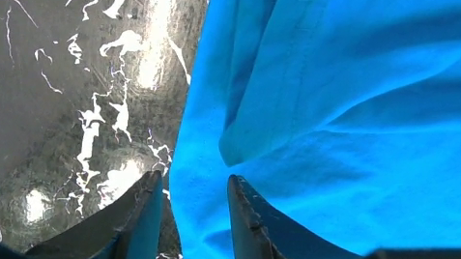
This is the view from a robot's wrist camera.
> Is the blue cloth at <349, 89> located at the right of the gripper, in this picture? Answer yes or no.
yes
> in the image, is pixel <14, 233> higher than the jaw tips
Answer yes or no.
no
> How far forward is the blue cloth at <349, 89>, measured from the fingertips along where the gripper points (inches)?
0.8
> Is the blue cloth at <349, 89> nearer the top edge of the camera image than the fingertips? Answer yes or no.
yes
